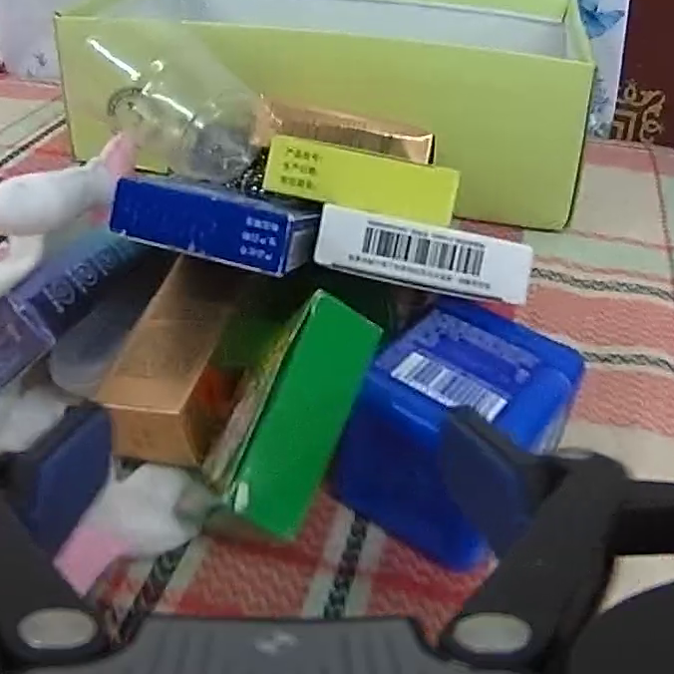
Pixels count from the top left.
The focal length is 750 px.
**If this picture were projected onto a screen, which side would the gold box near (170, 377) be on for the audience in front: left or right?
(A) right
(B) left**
B

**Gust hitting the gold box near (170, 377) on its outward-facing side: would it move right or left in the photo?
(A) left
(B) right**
B

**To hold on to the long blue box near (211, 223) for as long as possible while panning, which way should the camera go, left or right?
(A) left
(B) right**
A

